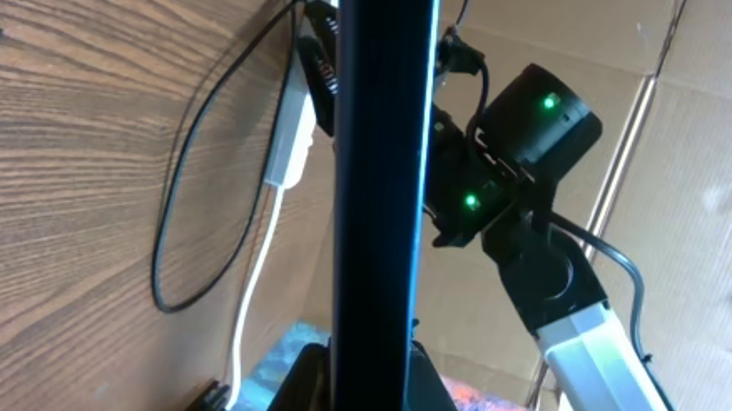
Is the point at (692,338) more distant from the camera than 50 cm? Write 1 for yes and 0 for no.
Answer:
1
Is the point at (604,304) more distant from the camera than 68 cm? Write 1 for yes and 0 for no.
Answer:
0
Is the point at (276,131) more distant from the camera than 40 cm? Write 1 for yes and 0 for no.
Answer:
1
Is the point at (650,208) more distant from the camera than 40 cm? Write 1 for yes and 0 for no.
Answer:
1
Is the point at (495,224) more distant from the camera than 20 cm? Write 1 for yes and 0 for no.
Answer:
1
